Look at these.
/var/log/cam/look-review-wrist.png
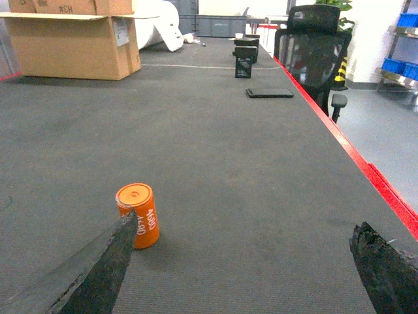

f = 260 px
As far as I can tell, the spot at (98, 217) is 0.412 metres from the camera.
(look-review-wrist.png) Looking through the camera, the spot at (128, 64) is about 1.211 metres away.
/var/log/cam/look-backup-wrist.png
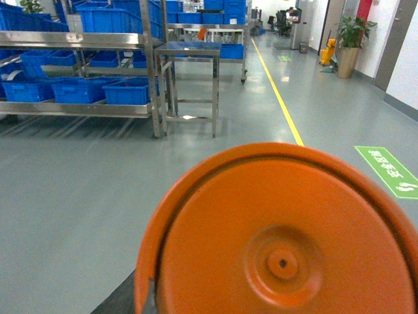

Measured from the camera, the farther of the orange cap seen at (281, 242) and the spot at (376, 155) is the spot at (376, 155).
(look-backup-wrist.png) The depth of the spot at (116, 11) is 1.860 metres.
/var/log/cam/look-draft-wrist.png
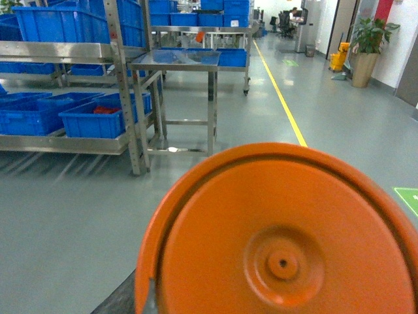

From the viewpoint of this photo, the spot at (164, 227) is 0.099 metres away.
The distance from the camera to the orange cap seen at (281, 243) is 0.102 metres.
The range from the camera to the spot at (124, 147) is 1.759 metres.
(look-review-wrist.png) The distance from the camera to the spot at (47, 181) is 0.492 metres.
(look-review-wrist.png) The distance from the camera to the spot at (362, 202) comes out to 0.458 metres.
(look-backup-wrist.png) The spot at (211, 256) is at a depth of 0.109 metres.
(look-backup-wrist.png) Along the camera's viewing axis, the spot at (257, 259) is 0.110 metres out.
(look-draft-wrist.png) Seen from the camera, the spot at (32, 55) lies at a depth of 1.389 metres.
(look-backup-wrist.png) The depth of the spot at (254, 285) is 0.106 metres.
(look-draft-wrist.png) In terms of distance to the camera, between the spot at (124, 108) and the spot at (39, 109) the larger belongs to the spot at (39, 109).
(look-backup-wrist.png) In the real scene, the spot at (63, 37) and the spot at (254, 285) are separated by 2.375 metres, point to point.
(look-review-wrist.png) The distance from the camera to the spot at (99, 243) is 0.081 metres.
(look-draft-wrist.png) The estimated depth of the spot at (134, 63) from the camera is 1.613 metres.
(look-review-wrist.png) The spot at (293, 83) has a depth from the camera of 1.161 metres.
